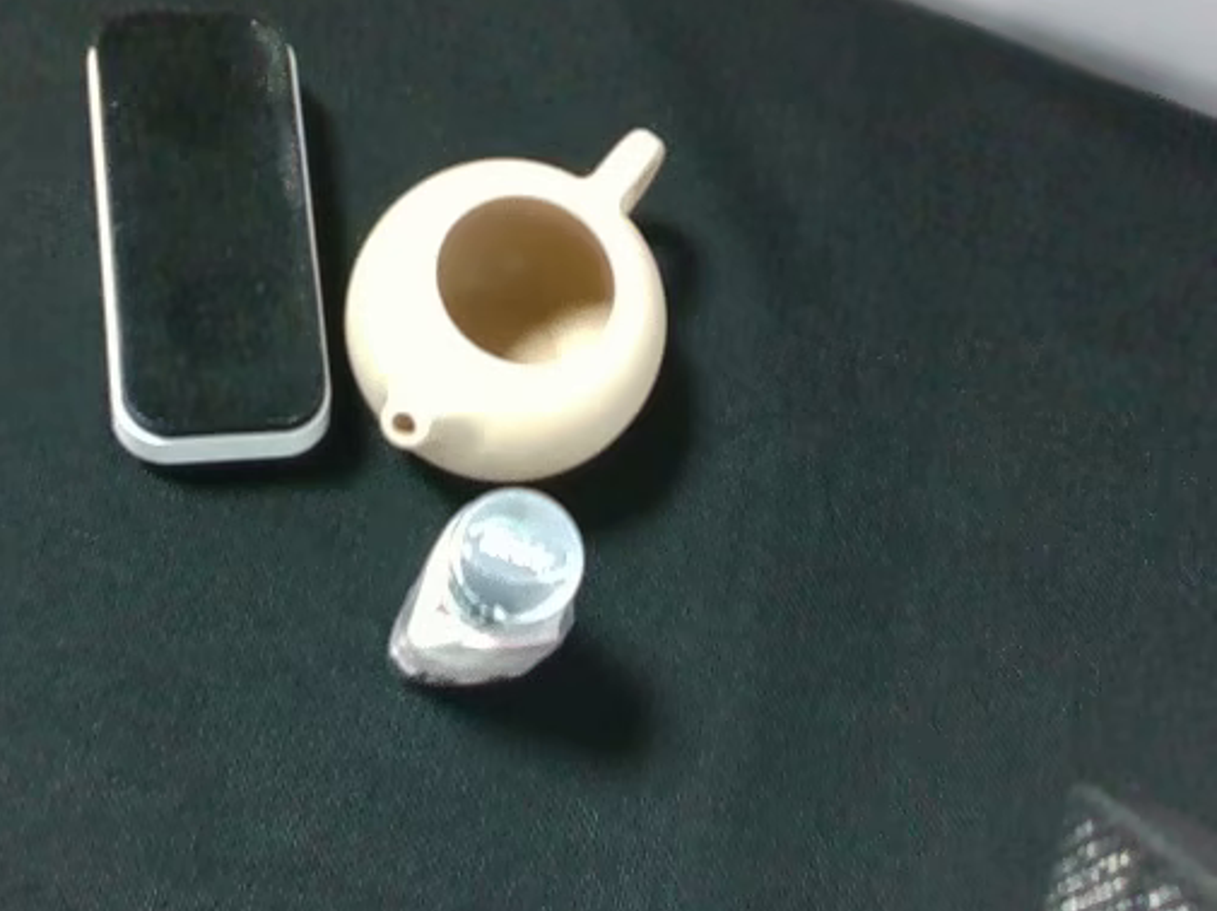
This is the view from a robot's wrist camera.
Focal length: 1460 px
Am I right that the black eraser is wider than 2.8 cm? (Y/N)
Y.
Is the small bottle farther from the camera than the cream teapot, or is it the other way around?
The cream teapot.
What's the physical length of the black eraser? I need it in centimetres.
About 13.2 cm.
